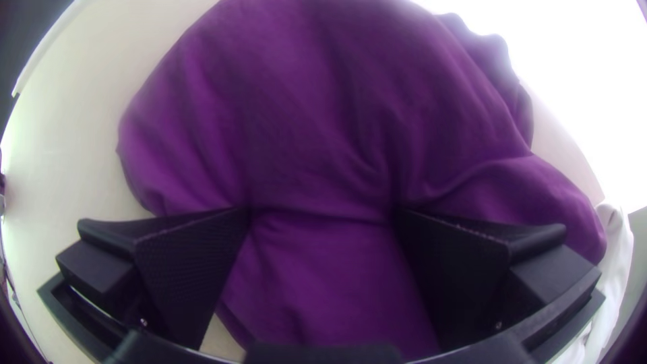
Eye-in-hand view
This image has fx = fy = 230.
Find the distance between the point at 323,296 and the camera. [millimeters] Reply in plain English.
The distance between the lens and the point at 323,296 is 74 millimeters.
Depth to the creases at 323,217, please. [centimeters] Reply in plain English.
The creases at 323,217 sits 8.6 centimeters from the camera.
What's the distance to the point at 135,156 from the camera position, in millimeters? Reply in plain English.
The point at 135,156 lies at roughly 81 millimeters from the camera.
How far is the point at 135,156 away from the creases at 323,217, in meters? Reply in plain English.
A straight line from the point at 135,156 to the creases at 323,217 would be 0.091 meters long.
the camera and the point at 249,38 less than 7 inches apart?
yep
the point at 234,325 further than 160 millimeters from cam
nope
